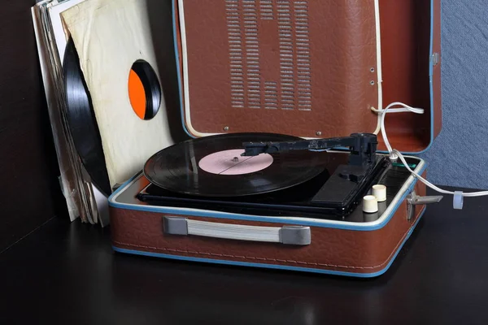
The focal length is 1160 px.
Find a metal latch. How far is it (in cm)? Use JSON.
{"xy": [418, 202], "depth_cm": 152.4}
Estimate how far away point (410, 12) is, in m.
1.65
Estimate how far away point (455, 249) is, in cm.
149.3
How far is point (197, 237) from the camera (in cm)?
148.1
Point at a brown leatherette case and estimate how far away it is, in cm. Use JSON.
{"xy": [268, 253], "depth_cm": 145.1}
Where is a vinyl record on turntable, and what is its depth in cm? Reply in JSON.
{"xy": [230, 167], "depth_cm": 153.8}
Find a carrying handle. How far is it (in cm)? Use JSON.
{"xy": [237, 231], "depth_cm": 144.6}
